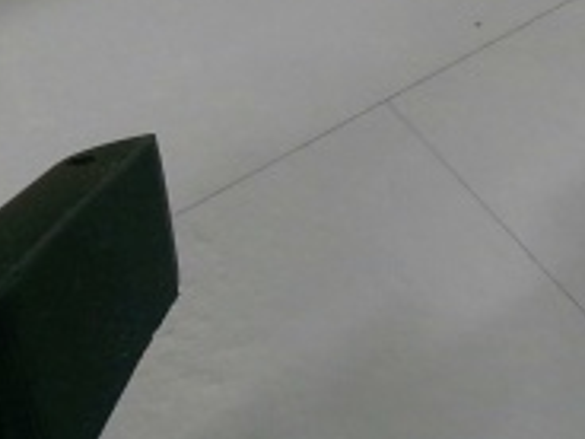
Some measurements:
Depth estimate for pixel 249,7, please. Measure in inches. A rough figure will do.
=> 7 inches
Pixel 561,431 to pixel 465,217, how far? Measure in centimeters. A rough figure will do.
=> 5 centimeters
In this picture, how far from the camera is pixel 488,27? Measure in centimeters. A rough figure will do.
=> 18 centimeters
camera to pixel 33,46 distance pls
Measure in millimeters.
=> 188 millimeters
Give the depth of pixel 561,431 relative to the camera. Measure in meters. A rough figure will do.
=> 0.12 meters
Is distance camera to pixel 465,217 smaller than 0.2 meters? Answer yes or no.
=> yes
